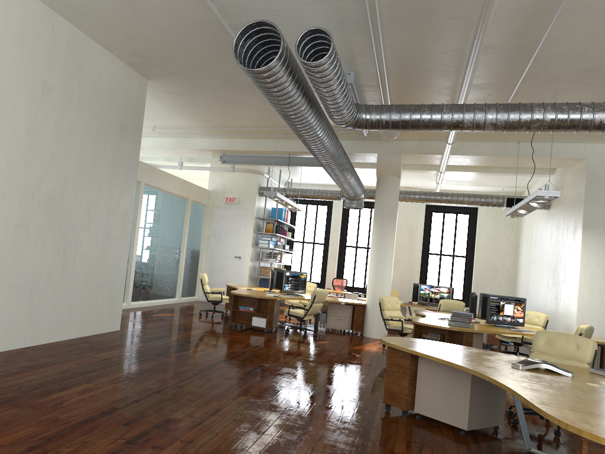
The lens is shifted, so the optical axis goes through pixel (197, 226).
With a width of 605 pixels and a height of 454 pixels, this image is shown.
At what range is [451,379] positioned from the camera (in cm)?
515

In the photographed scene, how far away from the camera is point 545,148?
10574 millimetres

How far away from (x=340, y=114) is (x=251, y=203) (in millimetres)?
9665

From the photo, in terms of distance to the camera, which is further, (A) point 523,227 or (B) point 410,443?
(A) point 523,227

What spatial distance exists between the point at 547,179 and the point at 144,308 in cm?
1074

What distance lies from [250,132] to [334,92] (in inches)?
261

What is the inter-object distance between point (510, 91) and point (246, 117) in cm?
489

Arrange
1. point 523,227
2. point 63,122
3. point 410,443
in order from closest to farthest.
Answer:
1. point 410,443
2. point 63,122
3. point 523,227

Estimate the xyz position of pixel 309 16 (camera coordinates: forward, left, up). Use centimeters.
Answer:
(629, -134, 253)

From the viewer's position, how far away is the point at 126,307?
12.4 meters

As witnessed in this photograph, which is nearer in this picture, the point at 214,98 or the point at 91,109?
the point at 91,109

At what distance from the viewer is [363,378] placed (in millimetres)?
7212

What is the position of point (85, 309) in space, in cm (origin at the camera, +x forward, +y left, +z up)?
(813, 173, -128)

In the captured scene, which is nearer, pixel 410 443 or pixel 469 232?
pixel 410 443

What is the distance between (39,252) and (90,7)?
324cm

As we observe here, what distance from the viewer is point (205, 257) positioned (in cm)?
1661

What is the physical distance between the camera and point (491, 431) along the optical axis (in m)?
5.29

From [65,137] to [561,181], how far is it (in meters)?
11.2

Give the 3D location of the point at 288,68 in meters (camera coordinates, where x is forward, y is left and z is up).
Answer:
(5.49, -0.95, 1.66)

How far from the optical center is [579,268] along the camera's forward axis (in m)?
10.2

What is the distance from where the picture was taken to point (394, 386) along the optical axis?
5.55 meters

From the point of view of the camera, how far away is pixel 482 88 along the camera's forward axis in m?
8.01

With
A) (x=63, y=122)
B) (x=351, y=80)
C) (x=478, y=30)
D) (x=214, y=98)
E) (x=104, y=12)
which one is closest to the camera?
(x=478, y=30)
